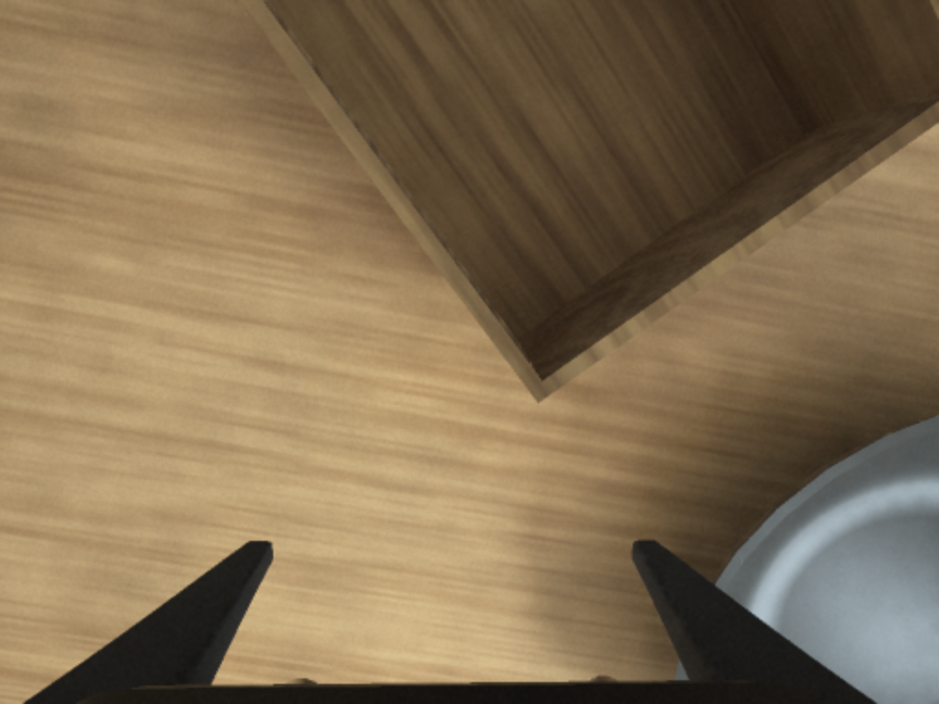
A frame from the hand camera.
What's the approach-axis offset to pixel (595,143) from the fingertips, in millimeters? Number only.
46

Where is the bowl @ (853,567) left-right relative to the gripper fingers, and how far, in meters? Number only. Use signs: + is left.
-0.124

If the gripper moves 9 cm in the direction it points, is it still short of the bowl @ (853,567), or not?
No.

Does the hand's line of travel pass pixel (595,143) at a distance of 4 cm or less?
No.

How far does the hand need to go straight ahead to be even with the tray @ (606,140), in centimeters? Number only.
4.6

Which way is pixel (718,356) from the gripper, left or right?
right

